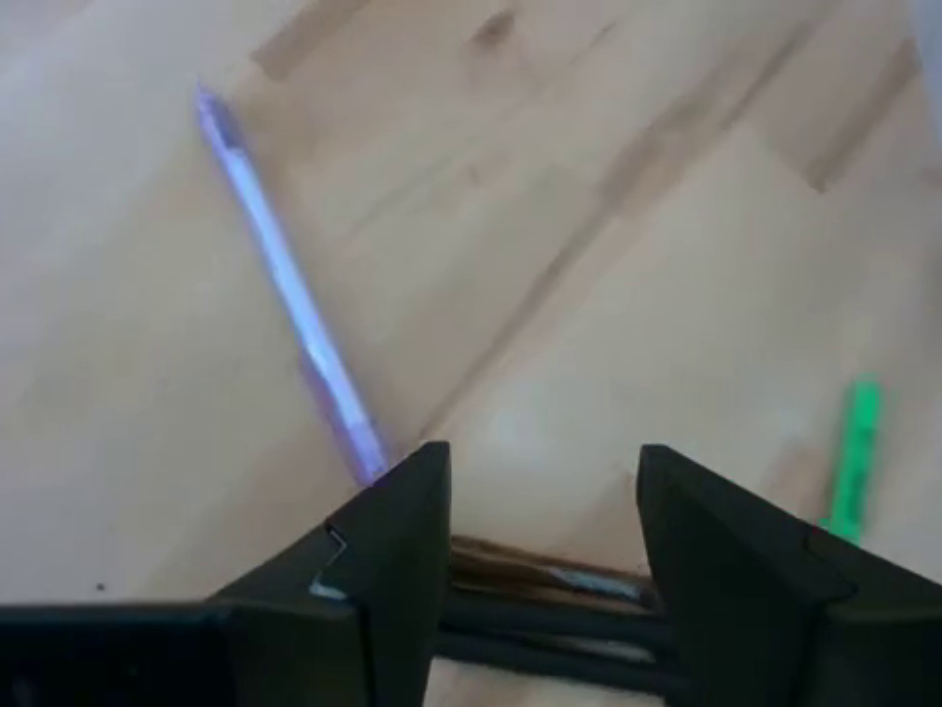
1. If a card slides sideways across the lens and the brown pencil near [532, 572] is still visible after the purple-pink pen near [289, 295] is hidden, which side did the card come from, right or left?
left
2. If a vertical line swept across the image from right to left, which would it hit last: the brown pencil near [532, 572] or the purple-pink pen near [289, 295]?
the purple-pink pen
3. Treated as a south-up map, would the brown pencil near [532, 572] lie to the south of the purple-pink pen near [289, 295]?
no
